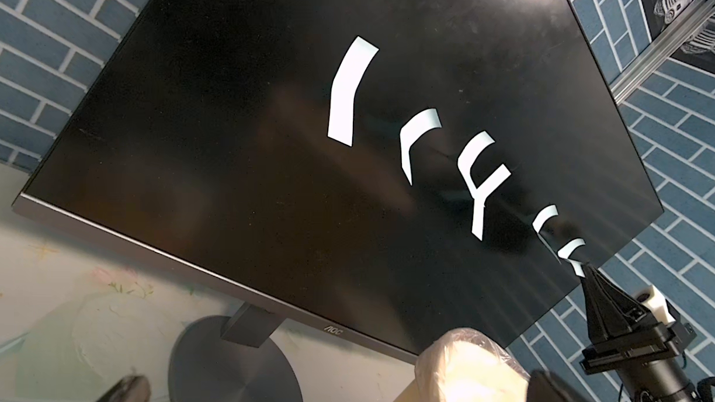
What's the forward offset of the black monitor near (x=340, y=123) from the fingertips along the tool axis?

~21.5 centimeters

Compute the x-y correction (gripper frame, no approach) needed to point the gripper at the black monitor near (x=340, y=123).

right 0.2 centimeters, then down 2.7 centimeters

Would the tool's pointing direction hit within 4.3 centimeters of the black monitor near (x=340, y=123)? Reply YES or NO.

YES

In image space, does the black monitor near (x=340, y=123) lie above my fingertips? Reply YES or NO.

YES

